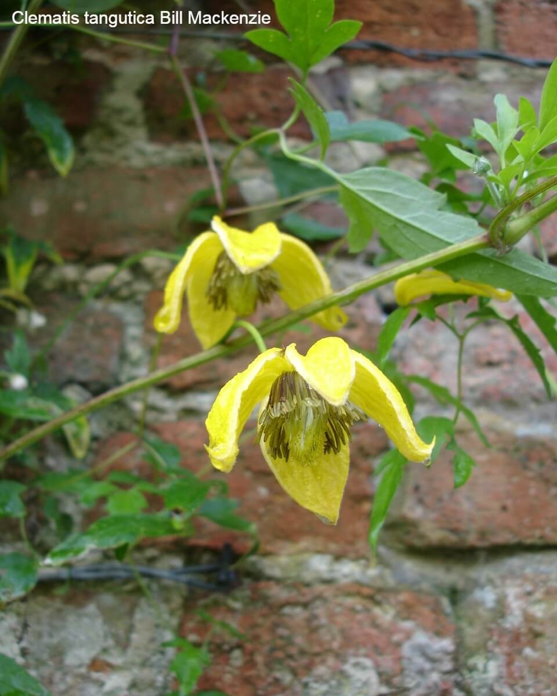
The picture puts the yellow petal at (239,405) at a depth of 26 centimetres.
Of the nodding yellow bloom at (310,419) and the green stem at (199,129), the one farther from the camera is the green stem.
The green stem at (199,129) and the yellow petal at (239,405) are 14 centimetres apart.
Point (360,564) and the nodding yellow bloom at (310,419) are 9 centimetres apart.
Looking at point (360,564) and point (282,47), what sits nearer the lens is point (282,47).
